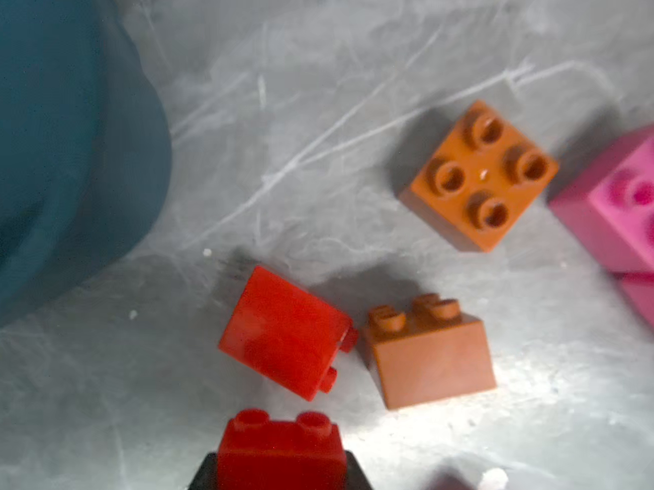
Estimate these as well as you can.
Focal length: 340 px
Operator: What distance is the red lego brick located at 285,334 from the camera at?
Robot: roughly 11.6 cm
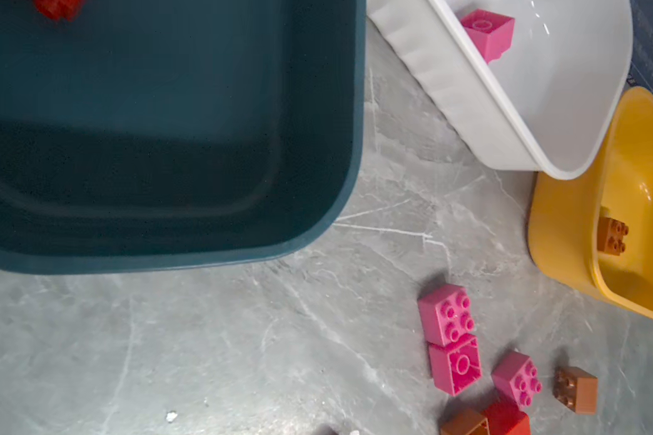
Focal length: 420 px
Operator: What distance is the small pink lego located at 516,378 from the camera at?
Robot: roughly 34.4 cm
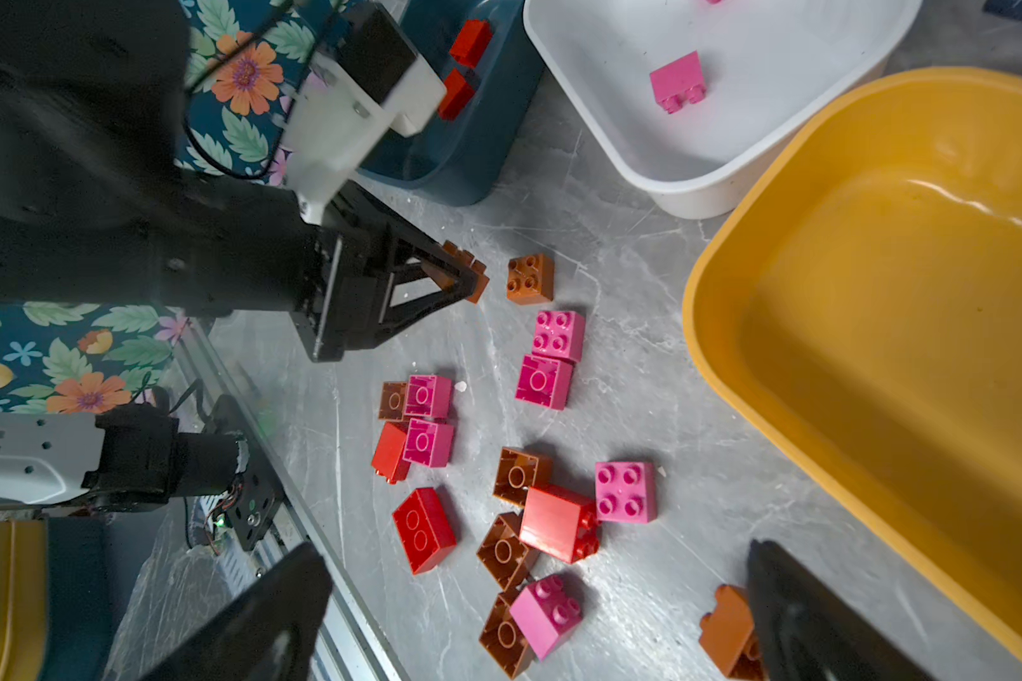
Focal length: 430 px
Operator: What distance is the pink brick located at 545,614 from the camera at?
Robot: roughly 25.2 cm
